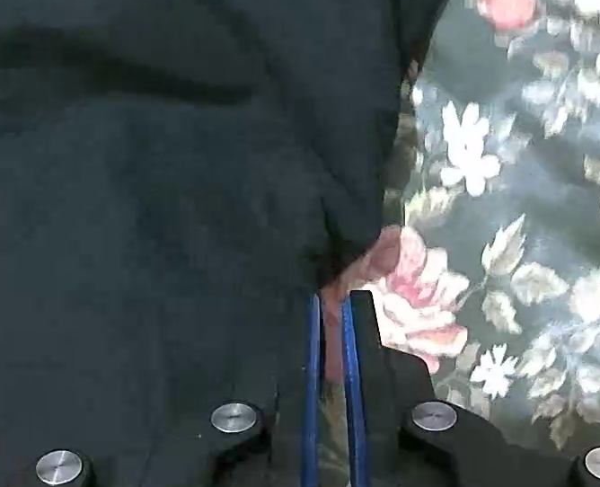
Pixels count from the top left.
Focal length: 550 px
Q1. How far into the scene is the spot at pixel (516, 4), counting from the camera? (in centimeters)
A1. The spot at pixel (516, 4) sits about 16.2 cm away.

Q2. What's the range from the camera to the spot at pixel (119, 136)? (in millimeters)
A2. 167 mm or so.

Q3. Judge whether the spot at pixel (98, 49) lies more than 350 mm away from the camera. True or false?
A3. False.

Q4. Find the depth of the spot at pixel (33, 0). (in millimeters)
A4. Approximately 170 mm.

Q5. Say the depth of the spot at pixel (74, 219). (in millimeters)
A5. Depth: 160 mm.

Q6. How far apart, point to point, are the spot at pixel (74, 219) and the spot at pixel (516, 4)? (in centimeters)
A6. Somewhere around 15.9 cm.

